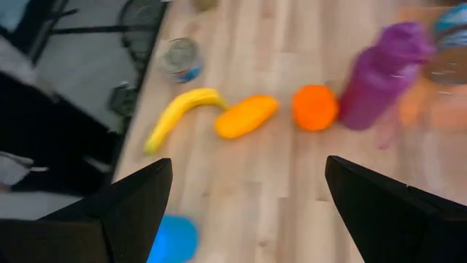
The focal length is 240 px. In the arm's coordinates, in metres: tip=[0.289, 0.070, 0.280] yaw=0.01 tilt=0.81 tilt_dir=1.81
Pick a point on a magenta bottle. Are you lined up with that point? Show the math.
Magenta bottle: at (384, 72)
Where the gripper would land if it went straight down: (282, 216)
Offset right in the image ≈ 0.131 m
Offset up in the image ≈ 0.140 m
Image right, in the arm's axes = (cos(yaw), sin(yaw)) = (cos(0.01), sin(0.01)) = (1.000, 0.010)
Image up, in the arm's axes = (-sin(yaw), cos(yaw)) = (-0.010, 1.000)
Move = offset right × image right + offset up × image up = 0.131 × (1.000, 0.010) + 0.140 × (-0.010, 1.000) = (0.130, 0.141) m
Target = tip + move = (0.289, 0.070) + (0.130, 0.141) = (0.419, 0.211) m
Length of the move = √(0.130² + 0.141²) = 0.192 m
Lined up (within 0.02 m)? 0.192 ≥ 0.02, so no
